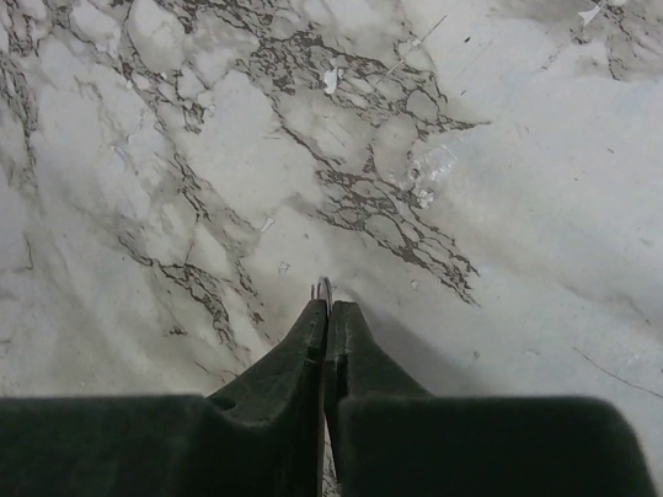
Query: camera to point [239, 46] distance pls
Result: ~19.0 cm.
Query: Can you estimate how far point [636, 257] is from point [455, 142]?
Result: ~6.5 cm.
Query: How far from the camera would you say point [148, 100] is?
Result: ~20.4 cm.
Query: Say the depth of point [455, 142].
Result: ~15.9 cm.
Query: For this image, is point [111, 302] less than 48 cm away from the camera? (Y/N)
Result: Y.
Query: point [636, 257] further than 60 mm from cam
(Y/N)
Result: Y.
